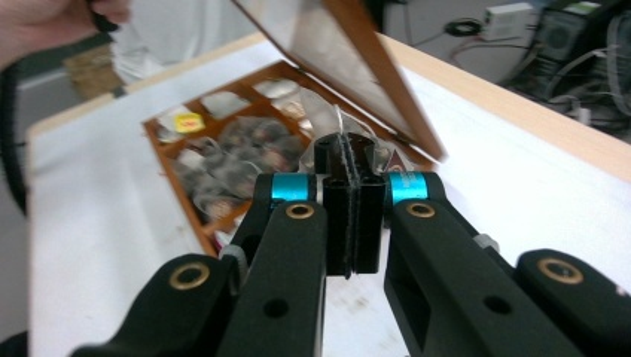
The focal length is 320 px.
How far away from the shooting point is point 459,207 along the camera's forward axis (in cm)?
30.1

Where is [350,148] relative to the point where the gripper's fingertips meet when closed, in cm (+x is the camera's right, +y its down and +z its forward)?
(0.3, -1.7, -0.1)

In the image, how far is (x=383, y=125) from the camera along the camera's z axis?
1.035ft

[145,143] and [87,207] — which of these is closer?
[87,207]

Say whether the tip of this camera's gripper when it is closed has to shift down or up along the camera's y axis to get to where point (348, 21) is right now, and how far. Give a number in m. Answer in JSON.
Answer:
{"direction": "up", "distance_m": 0.079}

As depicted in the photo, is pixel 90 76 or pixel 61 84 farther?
pixel 61 84

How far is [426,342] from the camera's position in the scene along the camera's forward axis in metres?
0.065

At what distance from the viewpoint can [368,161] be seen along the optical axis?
0.334 ft

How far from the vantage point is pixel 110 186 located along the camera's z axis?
1.272ft

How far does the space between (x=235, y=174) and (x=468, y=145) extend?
0.249m

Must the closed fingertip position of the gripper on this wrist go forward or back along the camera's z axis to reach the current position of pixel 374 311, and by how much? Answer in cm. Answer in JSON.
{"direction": "forward", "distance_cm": 13.7}

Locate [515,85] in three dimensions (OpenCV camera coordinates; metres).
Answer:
(0.878, -0.405, 1.407)

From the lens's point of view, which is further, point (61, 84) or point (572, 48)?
point (61, 84)

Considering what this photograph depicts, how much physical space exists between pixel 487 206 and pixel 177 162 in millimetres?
305

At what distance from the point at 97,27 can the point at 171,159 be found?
0.528ft

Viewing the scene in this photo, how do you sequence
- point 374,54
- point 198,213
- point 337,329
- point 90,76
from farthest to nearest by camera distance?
1. point 90,76
2. point 198,213
3. point 337,329
4. point 374,54

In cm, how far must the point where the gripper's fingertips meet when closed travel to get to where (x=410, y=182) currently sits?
2.7

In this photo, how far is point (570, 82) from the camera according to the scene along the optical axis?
1.336 m

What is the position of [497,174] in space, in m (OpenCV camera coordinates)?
(0.182, -0.003, 0.321)

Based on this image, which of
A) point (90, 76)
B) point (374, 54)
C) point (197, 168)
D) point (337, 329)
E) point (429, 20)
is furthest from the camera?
point (429, 20)

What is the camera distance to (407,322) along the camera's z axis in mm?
77

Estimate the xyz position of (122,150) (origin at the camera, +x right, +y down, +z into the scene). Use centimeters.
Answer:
(-25.7, -3.6, 42.9)

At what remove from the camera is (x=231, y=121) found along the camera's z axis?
354 mm

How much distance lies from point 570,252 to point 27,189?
606 mm

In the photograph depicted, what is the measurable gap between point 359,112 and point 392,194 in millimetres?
250

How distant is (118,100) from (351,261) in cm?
55.9

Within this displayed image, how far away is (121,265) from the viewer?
1.014 feet
